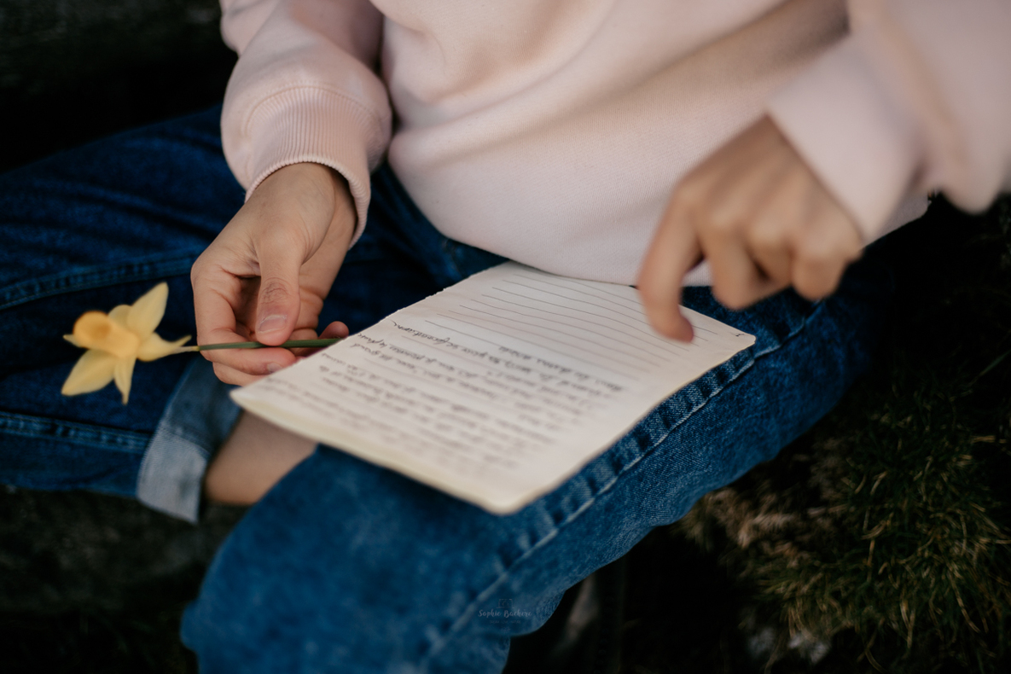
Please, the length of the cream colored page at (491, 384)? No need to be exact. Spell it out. twenty-four centimetres
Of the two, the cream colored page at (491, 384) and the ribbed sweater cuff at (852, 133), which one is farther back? the cream colored page
